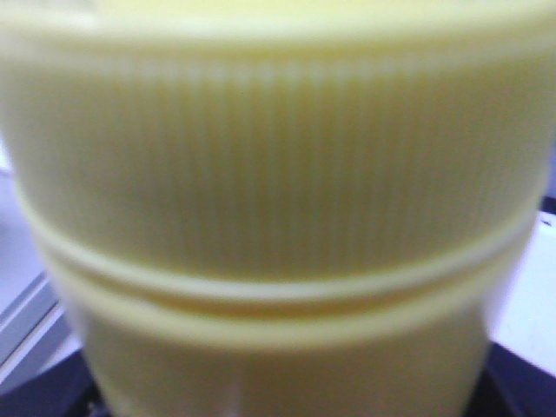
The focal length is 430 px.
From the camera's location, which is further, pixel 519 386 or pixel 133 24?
pixel 133 24

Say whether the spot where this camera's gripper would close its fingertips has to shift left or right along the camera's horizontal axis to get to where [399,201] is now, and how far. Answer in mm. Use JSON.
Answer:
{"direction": "right", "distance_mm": 33}

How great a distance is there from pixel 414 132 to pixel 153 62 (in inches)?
2.88

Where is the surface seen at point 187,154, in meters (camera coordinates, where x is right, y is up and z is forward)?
(-0.023, 0.011, 0.109)

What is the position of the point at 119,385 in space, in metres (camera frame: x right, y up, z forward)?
(-0.024, -0.029, 0.067)

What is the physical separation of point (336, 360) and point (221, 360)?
0.021 meters

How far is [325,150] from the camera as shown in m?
0.110

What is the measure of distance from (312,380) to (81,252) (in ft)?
0.278

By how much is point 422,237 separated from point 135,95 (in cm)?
9.7

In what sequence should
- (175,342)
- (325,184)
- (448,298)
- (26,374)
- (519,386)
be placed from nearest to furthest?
(519,386), (175,342), (325,184), (448,298), (26,374)

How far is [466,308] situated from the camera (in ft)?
0.546

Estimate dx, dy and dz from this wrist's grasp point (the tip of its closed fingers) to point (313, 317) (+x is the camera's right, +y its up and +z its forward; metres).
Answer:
(0.007, 0.001, -0.004)

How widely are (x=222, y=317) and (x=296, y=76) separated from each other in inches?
2.45

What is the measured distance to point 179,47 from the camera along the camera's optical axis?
0.375ft

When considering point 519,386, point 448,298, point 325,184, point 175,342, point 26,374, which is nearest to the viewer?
point 519,386

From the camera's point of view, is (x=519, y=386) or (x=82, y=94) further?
(x=82, y=94)

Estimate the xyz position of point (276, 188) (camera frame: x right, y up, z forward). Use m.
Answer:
(0.000, 0.002, 0.112)

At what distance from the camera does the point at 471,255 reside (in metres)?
0.172

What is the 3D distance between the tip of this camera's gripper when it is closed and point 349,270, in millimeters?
23

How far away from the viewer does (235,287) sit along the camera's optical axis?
0.115 metres

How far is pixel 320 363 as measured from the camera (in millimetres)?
97

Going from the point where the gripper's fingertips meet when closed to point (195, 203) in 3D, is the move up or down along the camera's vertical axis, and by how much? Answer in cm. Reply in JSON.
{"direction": "up", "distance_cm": 3.1}

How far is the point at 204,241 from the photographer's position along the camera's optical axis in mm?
115

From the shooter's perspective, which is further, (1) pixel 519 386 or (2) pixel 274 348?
(2) pixel 274 348

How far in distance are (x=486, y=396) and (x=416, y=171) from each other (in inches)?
2.86

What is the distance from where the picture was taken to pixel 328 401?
0.304 ft

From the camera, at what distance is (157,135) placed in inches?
4.36
